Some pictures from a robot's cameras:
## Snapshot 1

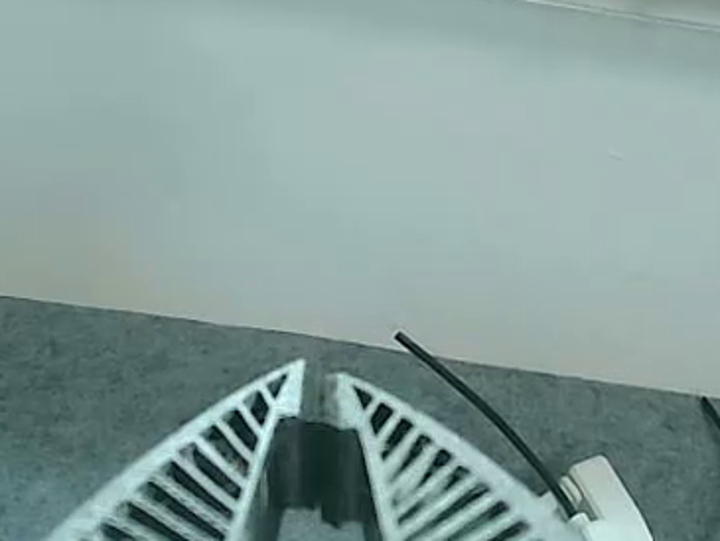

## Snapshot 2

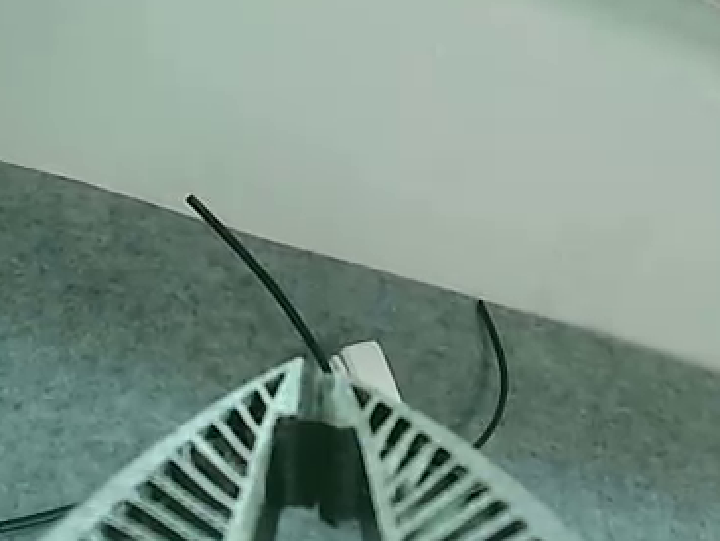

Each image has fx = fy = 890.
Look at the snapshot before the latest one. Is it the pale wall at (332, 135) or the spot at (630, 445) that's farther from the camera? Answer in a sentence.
Between the spot at (630, 445) and the pale wall at (332, 135), the one that lies farther from the camera is the spot at (630, 445).
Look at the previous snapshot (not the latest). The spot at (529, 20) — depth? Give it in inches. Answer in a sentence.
By my estimate, the spot at (529, 20) is 14 inches from the camera.
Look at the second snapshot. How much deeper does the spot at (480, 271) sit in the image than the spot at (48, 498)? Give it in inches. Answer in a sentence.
The front-to-back separation from the spot at (48, 498) back to the spot at (480, 271) is 5 inches.
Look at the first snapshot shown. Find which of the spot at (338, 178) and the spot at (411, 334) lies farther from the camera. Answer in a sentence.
From the camera's viewpoint, the farther of the spot at (338, 178) and the spot at (411, 334) is the spot at (411, 334).
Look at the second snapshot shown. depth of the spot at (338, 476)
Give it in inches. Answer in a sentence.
The spot at (338, 476) has a depth from the camera of 5 inches.
